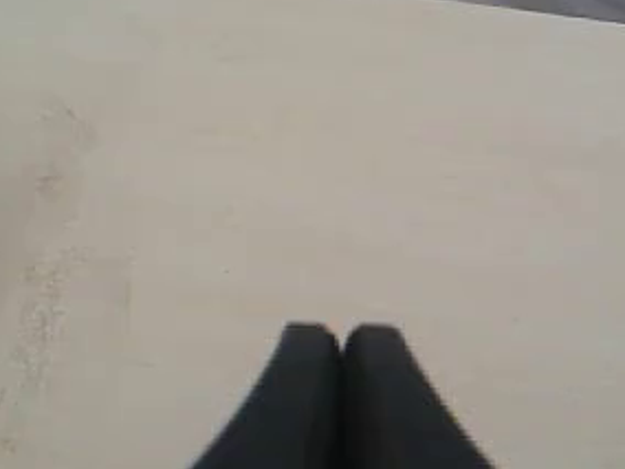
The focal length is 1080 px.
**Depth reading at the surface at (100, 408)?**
37.7 cm.

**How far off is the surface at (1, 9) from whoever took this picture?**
61.7 cm.

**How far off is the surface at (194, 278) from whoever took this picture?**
43.5 cm.

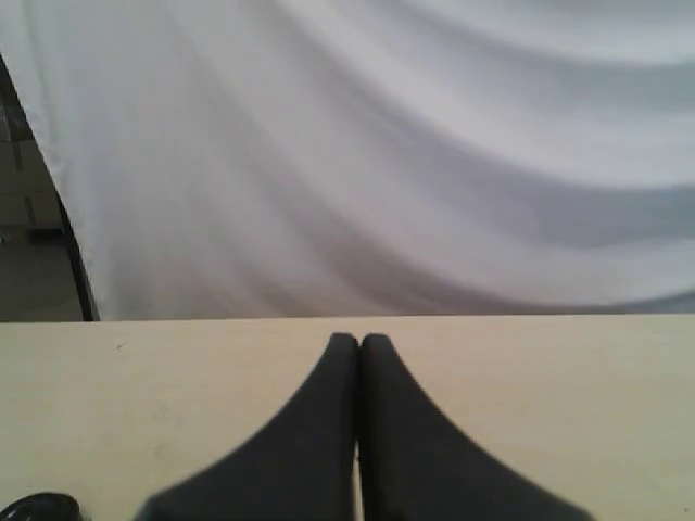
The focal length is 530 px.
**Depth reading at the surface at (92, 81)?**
95.1 cm.

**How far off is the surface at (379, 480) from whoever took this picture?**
7.1 cm.

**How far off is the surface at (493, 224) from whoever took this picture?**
105.9 cm.

